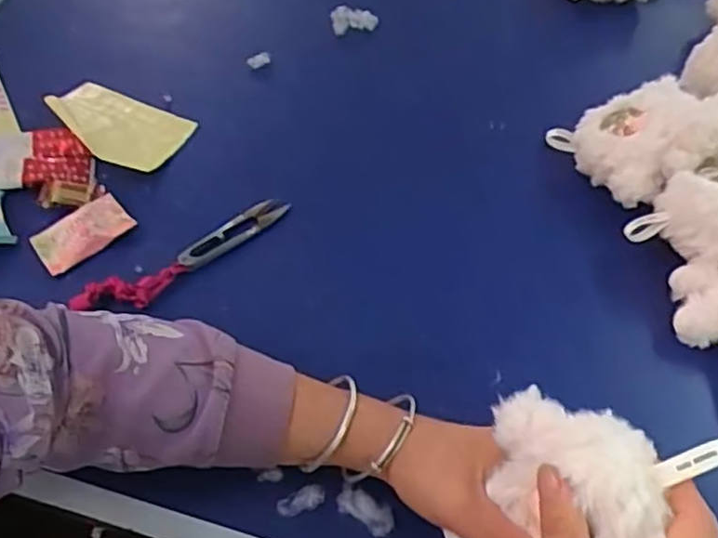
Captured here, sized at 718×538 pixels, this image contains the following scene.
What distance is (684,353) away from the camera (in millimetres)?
535

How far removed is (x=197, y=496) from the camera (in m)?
0.44

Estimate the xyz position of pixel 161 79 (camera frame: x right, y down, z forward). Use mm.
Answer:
(-186, -179, 655)

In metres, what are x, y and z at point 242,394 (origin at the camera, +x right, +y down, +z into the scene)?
(-0.072, 0.078, 0.428)

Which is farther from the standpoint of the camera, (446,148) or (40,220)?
(446,148)

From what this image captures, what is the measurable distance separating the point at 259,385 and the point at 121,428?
8.6cm

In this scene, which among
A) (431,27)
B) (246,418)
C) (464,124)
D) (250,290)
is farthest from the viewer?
(431,27)

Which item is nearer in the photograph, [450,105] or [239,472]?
[239,472]

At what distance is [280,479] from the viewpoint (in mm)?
449

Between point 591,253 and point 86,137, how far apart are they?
0.43 metres

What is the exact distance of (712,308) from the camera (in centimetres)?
52.5

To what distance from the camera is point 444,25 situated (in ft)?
2.45

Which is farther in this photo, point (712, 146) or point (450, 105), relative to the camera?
point (450, 105)

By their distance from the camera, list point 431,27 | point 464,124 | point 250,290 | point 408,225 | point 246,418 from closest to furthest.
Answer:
point 246,418 → point 250,290 → point 408,225 → point 464,124 → point 431,27

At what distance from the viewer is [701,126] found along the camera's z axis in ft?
1.82

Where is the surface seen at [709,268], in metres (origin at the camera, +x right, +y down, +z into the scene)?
(0.270, -0.001, 0.541)

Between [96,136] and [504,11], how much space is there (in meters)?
0.46

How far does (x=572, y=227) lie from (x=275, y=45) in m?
0.33

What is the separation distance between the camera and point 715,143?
55.4 cm

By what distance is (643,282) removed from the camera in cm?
55.9

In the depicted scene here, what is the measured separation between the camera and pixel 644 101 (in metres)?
0.61

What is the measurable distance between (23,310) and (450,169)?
372 millimetres

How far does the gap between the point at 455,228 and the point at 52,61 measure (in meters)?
0.41
